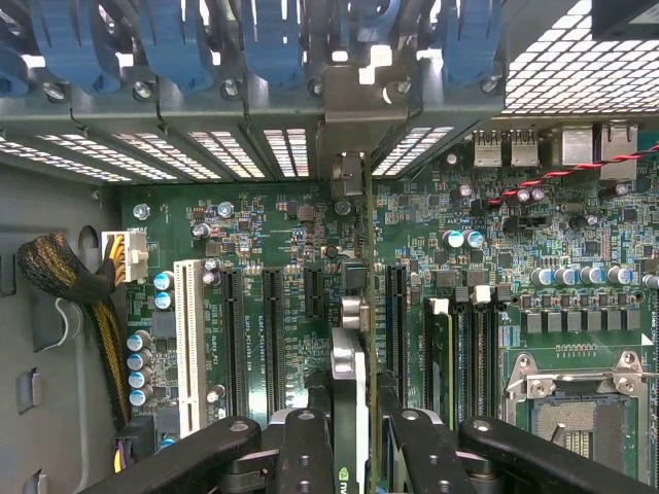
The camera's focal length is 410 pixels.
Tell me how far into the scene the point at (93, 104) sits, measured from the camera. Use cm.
around 9.3 cm

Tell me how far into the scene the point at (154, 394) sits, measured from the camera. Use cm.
around 20.3 cm

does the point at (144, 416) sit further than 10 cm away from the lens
yes

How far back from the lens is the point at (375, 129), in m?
around 0.103 m

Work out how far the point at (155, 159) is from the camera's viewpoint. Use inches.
around 5.6 in

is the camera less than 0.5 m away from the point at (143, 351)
yes

